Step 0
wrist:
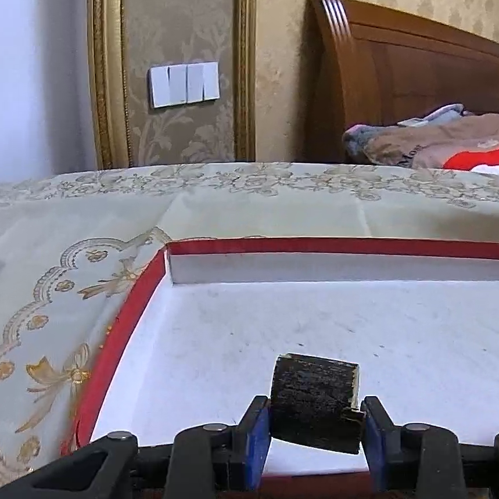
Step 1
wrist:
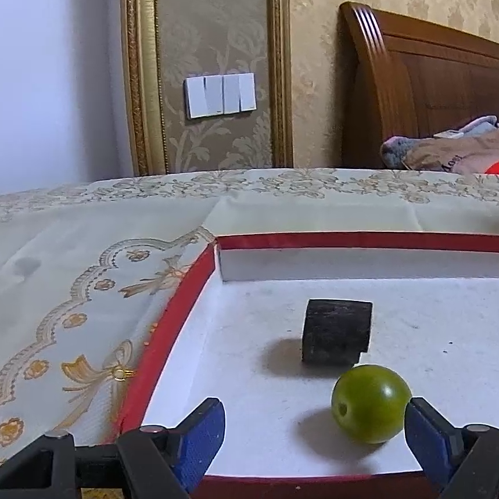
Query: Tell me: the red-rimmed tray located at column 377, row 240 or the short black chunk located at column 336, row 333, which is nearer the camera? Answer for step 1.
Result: The short black chunk is the nearer one.
